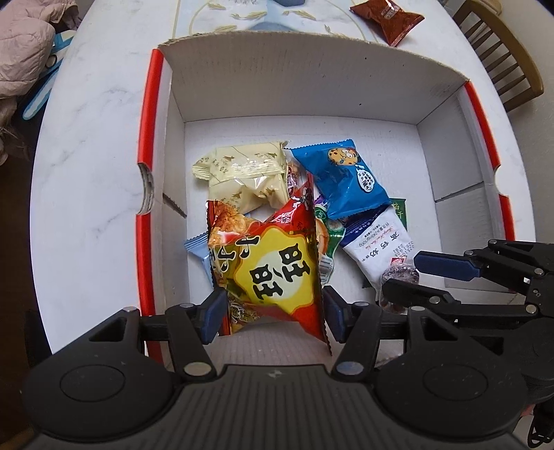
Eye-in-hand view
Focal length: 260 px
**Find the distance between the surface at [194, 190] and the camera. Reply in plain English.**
That's 0.230 m.

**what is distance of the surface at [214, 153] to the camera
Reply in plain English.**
It's 0.206 m away.

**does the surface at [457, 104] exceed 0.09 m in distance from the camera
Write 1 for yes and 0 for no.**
1

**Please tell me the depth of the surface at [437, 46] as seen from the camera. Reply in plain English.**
I'd say 0.314 m.

